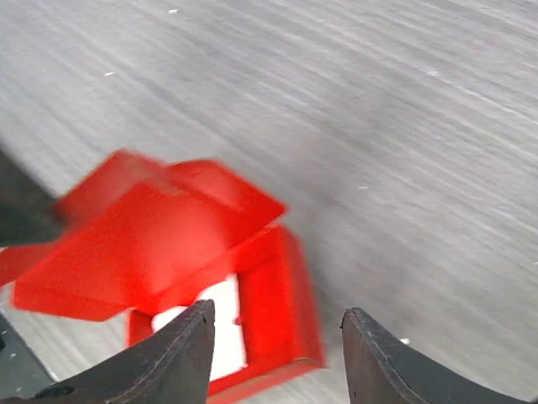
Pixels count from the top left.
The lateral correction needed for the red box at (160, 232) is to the left.
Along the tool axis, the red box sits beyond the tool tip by 2.6 in.
